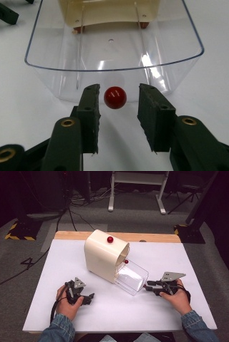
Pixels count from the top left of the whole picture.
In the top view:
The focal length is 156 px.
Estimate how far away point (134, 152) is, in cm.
12.4
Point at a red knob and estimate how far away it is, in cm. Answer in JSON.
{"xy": [114, 97], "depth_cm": 10.7}
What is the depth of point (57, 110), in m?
0.151
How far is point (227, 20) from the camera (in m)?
0.229
